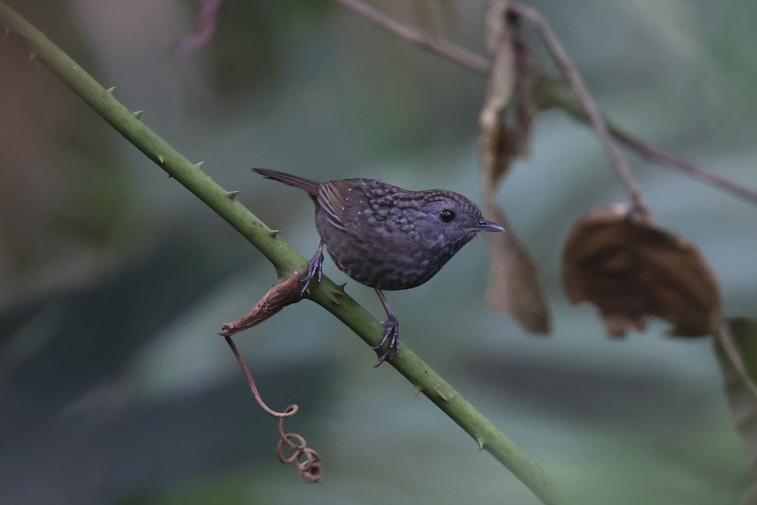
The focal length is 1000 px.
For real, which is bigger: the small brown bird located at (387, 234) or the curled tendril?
the small brown bird
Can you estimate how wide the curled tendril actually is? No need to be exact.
roughly 17mm
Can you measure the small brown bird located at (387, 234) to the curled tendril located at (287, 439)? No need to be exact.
roughly 95mm
